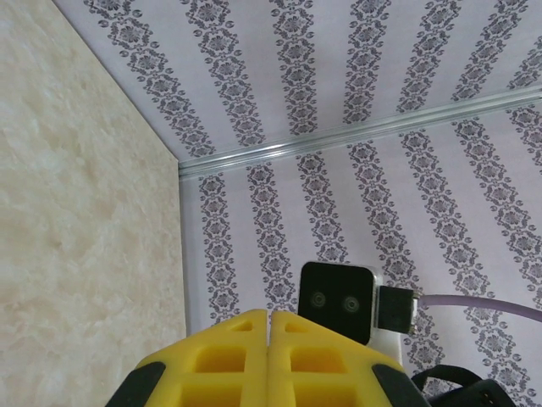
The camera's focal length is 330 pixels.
the spot at pixel <105, 187> camera depth (centimetres) ... 50.3
the spot at pixel <82, 324> z-depth (centimetres) ... 39.4
farther-by the spot at pixel <484, 213> vs the spot at pixel <51, 98> (centimetres) ... 32.6
the spot at pixel <346, 275> depth (from camera) (centimetres) ... 18.2
the spot at pixel <235, 33> range from camera (centimetres) ... 57.4
the spot at pixel <20, 307> distance from viewpoint (centimetres) ... 31.4
